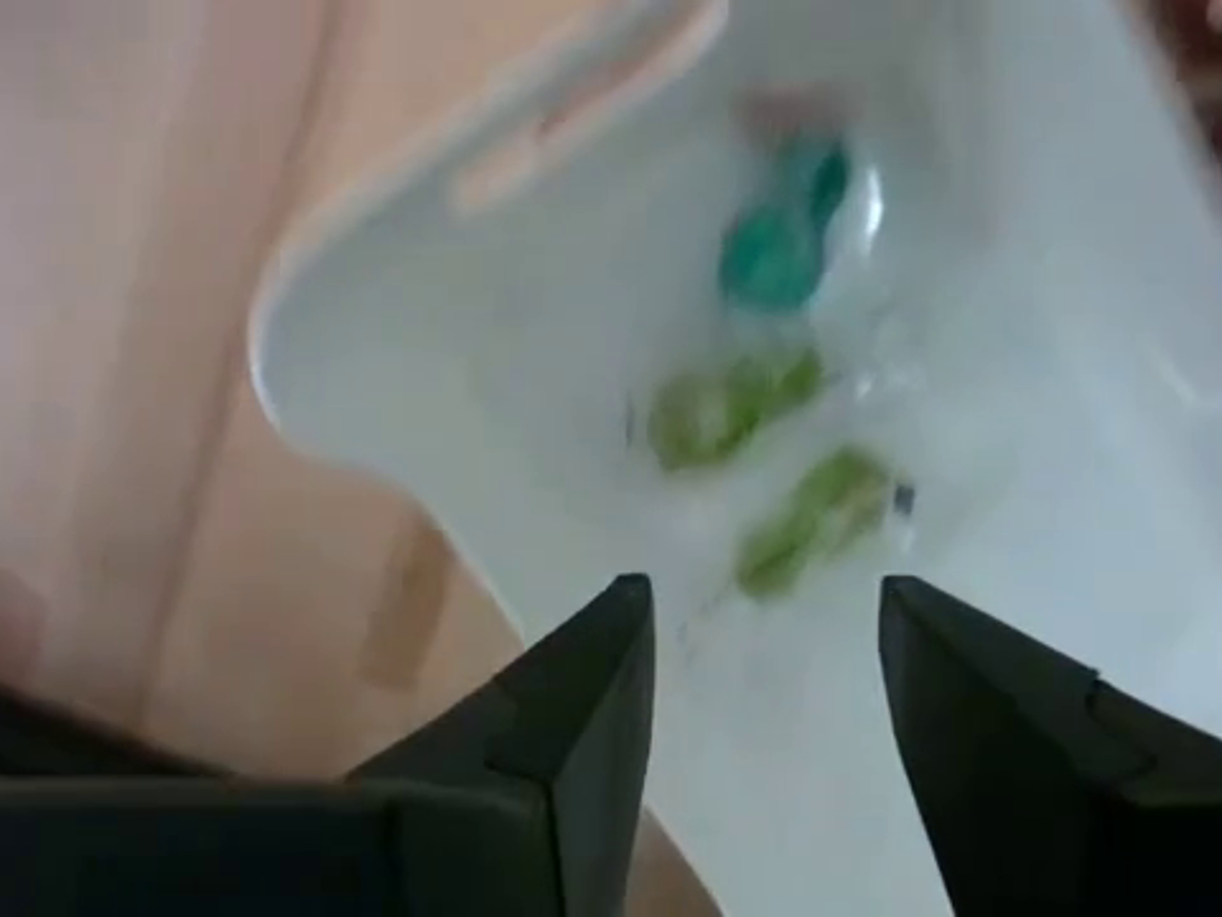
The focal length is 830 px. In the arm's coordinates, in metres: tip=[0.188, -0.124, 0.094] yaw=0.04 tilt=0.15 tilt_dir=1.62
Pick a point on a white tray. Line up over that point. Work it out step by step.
White tray: at (1070, 383)
Where the gripper would land: (737, 467)
Error right in the picture ~ 0.081 m
Error up in the picture ~ 0.021 m
Picture right, in the arm's axes = (cos(yaw), sin(yaw)) = (cos(0.04), sin(0.04)) = (0.999, 0.040)
Picture up, in the arm's axes = (-sin(yaw), cos(yaw)) = (-0.040, 0.999)
Move = error right * picture right + error up * picture up = 0.081 * (0.999, 0.040) + 0.021 * (-0.040, 0.999) = (0.080, 0.024) m
Goal = tip + move = (0.188, -0.124) + (0.080, 0.024) = (0.268, -0.100) m
Distance to move = sqrt(0.080**2 + 0.024**2) = 0.084 m
Already lined up (within 0.02 m)? 0.084 >= 0.02, so no
